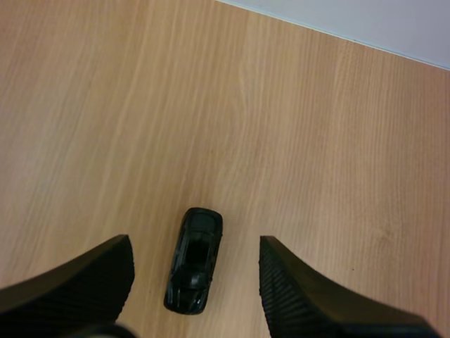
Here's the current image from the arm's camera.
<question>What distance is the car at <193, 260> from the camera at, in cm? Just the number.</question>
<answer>16.8</answer>
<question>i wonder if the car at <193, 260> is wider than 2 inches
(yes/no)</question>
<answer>no</answer>
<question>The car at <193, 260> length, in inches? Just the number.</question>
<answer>2.6</answer>
